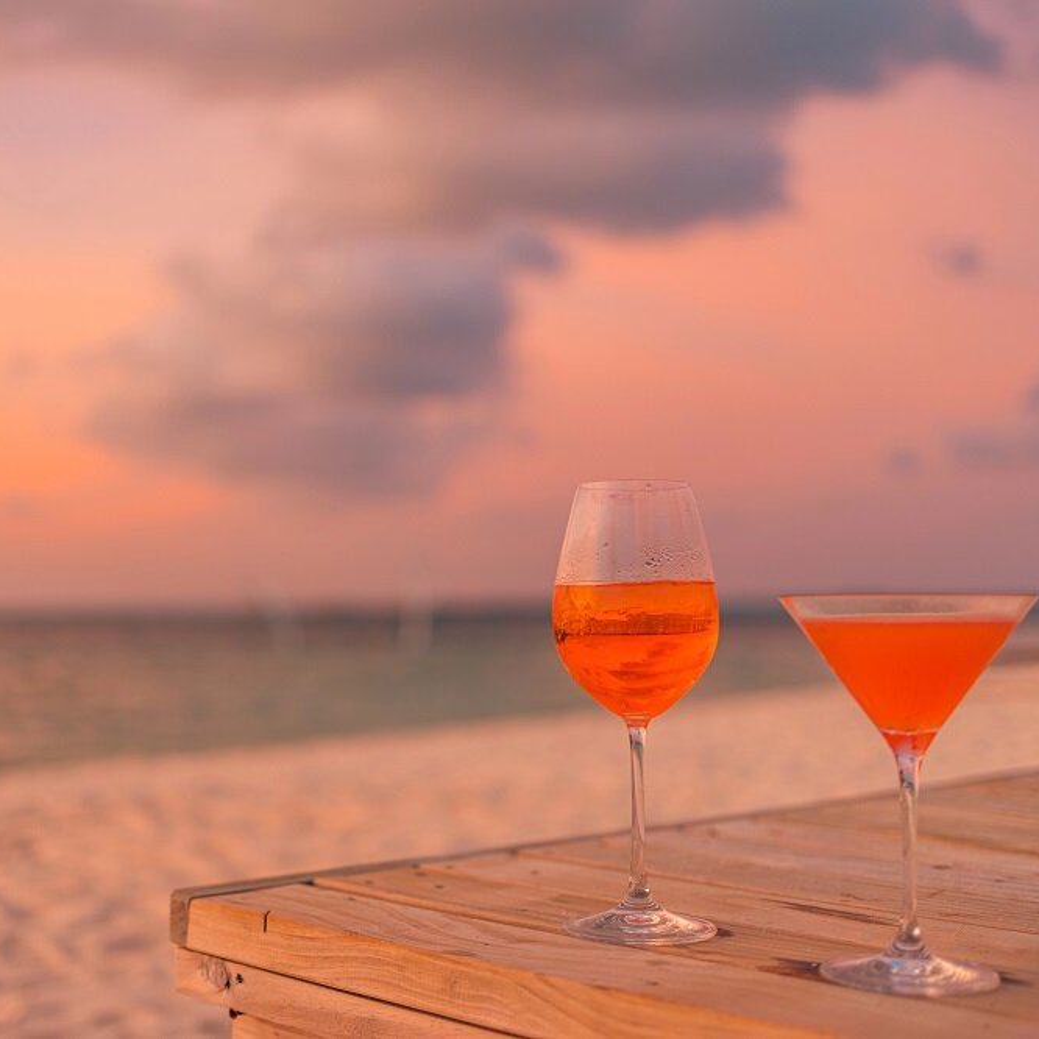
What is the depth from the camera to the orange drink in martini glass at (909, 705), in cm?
113.9
